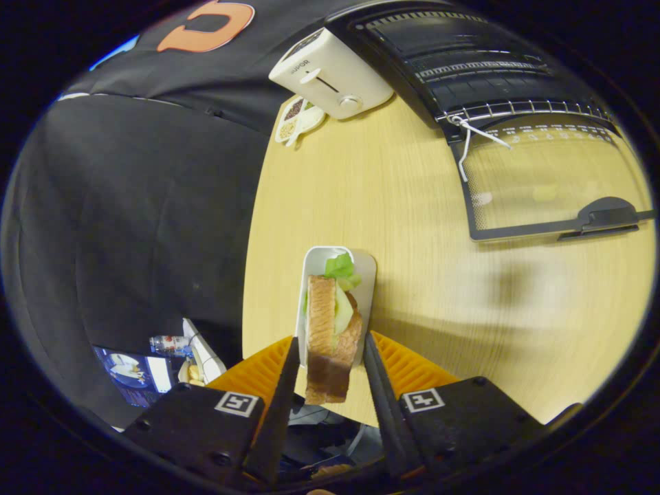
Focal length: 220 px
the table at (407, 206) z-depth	23.7 centimetres
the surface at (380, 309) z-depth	23.3 centimetres
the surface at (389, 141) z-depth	27.0 centimetres
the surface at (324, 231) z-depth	31.2 centimetres
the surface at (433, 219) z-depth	21.3 centimetres
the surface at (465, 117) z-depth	15.5 centimetres
